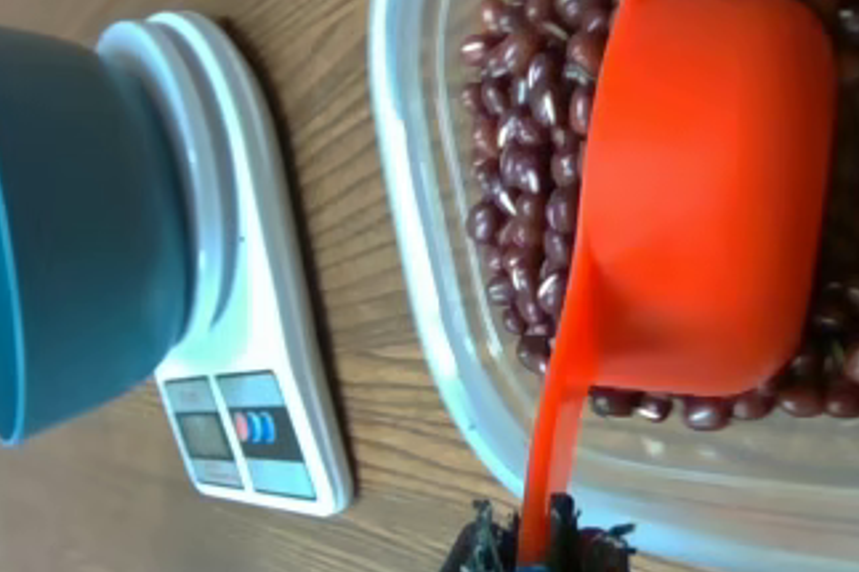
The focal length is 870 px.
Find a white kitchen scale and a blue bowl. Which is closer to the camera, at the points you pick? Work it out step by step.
White kitchen scale: pixel (243, 389), depth ≈ 36.1 cm
Blue bowl: pixel (49, 166), depth ≈ 28.1 cm
Comparison: 28.1 < 36.1
Answer: blue bowl
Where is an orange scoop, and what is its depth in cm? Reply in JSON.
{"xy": [711, 121], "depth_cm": 10.5}
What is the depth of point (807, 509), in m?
0.191
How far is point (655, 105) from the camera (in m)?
0.106
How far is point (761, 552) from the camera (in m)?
0.196
